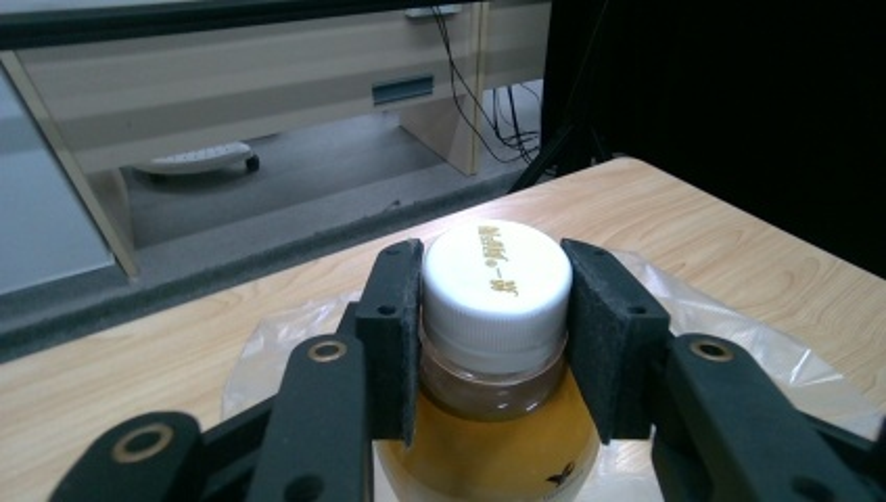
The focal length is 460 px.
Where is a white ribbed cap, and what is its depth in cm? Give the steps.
Location: (496, 270)
Opposite edges: (425, 297), (567, 297)
Span in the image = 567 - 425 = 142 px
True span ≈ 2.5 cm
Distance = focal length · true span / span in the image = 460 · 2.5 / 142 = 8.1 cm
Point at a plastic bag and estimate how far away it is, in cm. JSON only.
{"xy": [813, 385], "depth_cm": 23.6}
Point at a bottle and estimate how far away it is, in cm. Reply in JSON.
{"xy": [506, 444], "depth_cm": 8.1}
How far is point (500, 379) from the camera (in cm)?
7.9
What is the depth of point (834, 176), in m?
1.067
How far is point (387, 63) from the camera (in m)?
1.369
